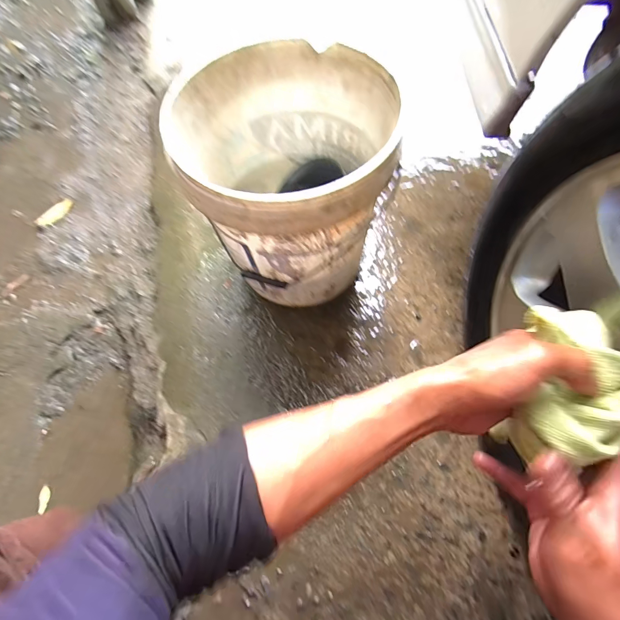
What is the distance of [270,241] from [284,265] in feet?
0.202

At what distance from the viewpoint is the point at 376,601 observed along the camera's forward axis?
469 millimetres

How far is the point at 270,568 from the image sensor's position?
0.493 m

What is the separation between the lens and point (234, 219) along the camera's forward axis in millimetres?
383

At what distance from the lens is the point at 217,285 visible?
0.689 metres

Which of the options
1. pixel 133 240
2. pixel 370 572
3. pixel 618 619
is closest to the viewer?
pixel 618 619

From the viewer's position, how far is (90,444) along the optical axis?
723 millimetres

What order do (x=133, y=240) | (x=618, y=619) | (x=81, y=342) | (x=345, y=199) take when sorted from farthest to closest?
1. (x=133, y=240)
2. (x=81, y=342)
3. (x=345, y=199)
4. (x=618, y=619)

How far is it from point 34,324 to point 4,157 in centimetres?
62.2

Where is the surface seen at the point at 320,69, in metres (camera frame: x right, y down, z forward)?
(0.015, -0.361, 0.503)

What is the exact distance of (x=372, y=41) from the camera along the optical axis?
3.601 ft

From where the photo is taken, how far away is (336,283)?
60.7cm

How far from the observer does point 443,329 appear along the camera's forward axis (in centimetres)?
62.9

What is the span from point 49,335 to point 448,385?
0.909m

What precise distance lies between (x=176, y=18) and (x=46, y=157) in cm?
65.1

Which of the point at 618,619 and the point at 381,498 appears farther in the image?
the point at 381,498

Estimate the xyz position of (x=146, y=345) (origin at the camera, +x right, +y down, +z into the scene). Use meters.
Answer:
(-0.348, 0.075, 0.715)

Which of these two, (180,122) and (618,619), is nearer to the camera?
(618,619)

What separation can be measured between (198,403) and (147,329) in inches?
9.55

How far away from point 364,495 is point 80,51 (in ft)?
5.374

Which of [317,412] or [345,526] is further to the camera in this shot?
[345,526]

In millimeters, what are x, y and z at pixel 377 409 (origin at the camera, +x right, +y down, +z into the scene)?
(49, 73, 244)

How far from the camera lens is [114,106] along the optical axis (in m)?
1.070
